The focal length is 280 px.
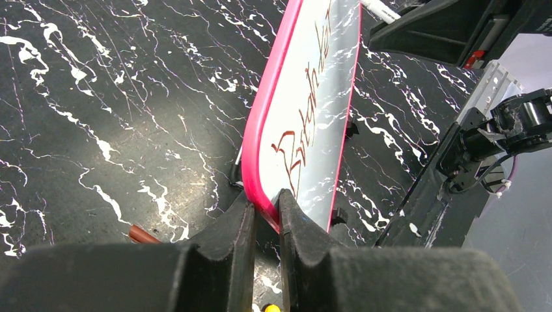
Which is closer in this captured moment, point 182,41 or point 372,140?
point 182,41

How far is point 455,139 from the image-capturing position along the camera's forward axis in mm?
523

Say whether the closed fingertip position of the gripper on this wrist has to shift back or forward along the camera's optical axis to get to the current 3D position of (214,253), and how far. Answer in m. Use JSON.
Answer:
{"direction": "back", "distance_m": 0.082}

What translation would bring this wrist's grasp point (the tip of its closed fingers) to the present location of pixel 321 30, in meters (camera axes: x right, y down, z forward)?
(0.037, -0.106, 0.044)

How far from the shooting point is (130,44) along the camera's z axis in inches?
15.44

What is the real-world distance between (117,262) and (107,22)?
466 mm

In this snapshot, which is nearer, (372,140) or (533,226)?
(372,140)

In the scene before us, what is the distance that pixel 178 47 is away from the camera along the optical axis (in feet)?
1.360

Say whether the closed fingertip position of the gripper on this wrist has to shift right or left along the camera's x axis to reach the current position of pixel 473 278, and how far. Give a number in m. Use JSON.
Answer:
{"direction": "right", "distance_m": 0.025}

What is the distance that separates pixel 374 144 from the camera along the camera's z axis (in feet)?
1.548

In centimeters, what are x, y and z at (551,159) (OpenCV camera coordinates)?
(62.3, 0.1, 61.8)

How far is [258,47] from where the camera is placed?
1.515ft

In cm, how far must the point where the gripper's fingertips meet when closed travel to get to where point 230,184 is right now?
22.8

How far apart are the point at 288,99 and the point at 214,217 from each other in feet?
0.825

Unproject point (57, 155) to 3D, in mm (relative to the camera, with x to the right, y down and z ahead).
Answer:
(-244, -5, 318)

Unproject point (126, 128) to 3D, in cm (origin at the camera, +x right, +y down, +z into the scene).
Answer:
(-18.2, -3.9, 35.2)

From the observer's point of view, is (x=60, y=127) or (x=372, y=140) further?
(x=372, y=140)

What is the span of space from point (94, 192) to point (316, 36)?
0.958 ft

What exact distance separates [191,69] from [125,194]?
198 mm

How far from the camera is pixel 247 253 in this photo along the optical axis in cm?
10.4

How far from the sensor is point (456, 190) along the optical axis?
0.492m

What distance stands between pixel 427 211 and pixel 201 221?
36.2 cm

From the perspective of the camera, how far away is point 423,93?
55.6 cm

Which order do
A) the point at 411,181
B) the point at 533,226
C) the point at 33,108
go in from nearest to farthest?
the point at 33,108, the point at 411,181, the point at 533,226

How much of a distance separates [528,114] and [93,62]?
0.624 m

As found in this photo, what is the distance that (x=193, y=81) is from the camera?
404 mm

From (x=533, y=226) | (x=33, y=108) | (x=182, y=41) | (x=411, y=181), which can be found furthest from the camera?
(x=533, y=226)
